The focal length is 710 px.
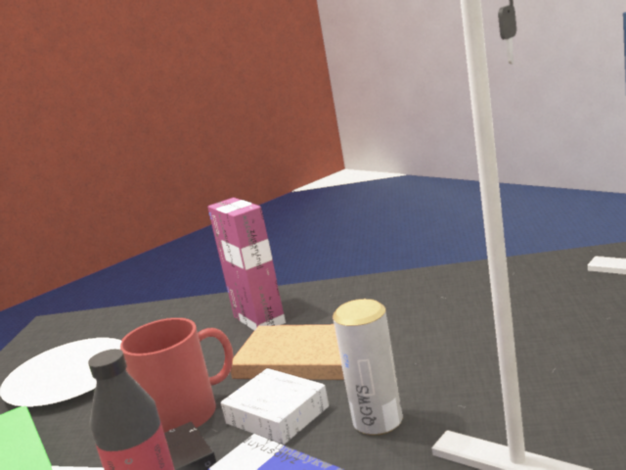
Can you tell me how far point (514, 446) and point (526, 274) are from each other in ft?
1.456

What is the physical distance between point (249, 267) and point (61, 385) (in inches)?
11.76

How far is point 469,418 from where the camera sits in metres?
0.734

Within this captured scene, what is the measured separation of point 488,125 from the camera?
1.770ft

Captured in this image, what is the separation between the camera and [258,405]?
2.546ft

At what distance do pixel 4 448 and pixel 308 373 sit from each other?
1.150 ft

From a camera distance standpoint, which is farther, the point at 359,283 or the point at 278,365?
the point at 359,283

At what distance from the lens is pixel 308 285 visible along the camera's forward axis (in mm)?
1144

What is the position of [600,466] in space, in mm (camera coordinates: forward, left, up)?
(634, -256, -206)

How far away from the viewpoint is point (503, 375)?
61.2cm

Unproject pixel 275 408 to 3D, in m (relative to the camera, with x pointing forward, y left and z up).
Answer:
(0.764, 0.040, -0.186)

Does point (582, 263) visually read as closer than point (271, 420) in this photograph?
No

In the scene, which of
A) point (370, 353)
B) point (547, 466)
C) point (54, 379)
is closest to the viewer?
point (547, 466)

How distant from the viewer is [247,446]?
2.136 feet

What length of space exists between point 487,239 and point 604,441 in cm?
24.8

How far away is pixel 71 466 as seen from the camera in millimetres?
782

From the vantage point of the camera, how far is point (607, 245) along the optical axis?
3.550 feet
